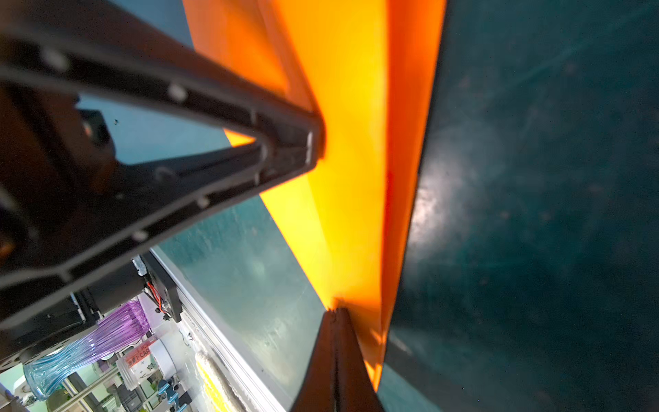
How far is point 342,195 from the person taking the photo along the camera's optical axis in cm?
7.0

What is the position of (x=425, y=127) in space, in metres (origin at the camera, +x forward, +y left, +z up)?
(0.052, -0.021, 0.013)

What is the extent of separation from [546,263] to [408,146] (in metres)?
0.035

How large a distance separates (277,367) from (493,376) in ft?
0.460

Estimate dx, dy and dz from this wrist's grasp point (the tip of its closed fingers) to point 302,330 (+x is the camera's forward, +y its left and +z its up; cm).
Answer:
(2.2, 1.3, -1.5)

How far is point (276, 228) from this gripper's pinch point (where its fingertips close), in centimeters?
4.3

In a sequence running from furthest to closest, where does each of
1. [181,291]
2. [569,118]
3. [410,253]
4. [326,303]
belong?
[181,291] > [326,303] > [410,253] > [569,118]

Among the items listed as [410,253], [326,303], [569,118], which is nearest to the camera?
[569,118]

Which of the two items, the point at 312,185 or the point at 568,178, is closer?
the point at 568,178

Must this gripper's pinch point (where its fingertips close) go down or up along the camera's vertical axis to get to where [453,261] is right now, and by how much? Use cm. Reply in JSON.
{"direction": "up", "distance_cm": 3.4}

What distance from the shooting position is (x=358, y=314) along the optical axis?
3.34 inches

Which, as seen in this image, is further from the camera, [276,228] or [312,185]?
[276,228]

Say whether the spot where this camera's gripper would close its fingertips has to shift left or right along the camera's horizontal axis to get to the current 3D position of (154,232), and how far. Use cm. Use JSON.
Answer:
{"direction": "left", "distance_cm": 4.2}

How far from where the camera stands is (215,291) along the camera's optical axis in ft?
0.600

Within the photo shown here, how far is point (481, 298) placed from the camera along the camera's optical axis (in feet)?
0.184

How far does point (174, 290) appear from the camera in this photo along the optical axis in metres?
0.269

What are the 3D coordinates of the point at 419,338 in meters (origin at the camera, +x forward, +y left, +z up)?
(0.071, -0.027, -0.043)

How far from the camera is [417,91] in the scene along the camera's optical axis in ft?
0.161

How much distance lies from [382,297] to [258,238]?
2.62 inches

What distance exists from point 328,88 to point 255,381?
0.761 feet

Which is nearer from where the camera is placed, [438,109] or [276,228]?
[438,109]

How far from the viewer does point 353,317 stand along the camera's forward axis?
8.7 cm

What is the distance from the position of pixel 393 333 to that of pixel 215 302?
0.557ft

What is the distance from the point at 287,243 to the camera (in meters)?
0.099

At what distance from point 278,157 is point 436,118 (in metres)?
0.038

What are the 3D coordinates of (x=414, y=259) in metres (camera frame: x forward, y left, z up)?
(0.064, -0.023, -0.018)

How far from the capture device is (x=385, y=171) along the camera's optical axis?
0.059m
